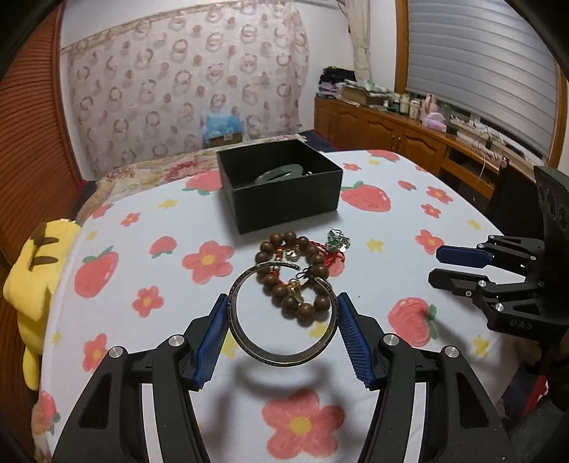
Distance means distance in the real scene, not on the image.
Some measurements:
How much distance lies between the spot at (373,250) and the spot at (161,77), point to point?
about 212.2 cm
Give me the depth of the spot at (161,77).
about 126.3 cm
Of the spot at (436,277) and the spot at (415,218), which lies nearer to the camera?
the spot at (436,277)
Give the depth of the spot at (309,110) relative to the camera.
about 202.8 cm
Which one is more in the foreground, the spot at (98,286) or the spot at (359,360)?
the spot at (359,360)
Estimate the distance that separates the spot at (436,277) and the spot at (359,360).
about 12.0 cm
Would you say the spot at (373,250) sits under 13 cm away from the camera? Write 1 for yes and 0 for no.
0
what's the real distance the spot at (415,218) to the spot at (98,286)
about 41.3 cm
